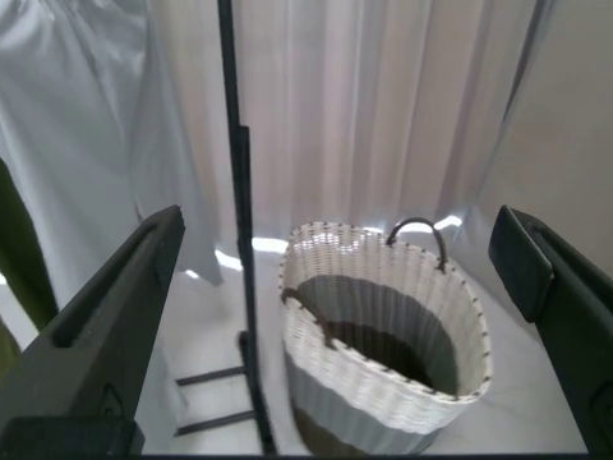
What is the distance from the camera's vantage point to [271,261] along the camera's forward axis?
157.9 centimetres

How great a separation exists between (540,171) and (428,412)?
988 mm

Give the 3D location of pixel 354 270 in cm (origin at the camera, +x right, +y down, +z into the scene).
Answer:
(12.3, 10.2, 104.9)

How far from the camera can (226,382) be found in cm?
112.8

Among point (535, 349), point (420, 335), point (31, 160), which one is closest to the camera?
point (31, 160)

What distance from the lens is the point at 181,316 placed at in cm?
132.0

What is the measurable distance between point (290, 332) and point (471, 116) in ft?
3.892

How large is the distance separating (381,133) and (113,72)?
1103 mm

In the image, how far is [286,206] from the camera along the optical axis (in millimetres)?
1573

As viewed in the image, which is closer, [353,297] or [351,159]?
[353,297]

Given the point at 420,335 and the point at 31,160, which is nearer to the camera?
the point at 31,160

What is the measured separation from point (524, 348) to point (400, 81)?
0.958 meters

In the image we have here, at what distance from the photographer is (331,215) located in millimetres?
1659

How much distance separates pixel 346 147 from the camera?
1481 millimetres

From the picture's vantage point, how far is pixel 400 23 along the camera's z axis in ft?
4.160

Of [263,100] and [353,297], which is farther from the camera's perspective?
[263,100]

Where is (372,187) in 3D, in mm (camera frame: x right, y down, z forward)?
(262, -171, 1628)

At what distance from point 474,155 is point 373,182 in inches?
17.42

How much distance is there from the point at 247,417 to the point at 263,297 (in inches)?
17.62

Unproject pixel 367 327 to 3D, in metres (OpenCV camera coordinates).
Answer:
(0.167, 0.266, 1.120)

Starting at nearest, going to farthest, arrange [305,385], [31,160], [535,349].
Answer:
[31,160]
[305,385]
[535,349]

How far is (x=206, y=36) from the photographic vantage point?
1150mm

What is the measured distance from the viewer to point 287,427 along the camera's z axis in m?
1.046
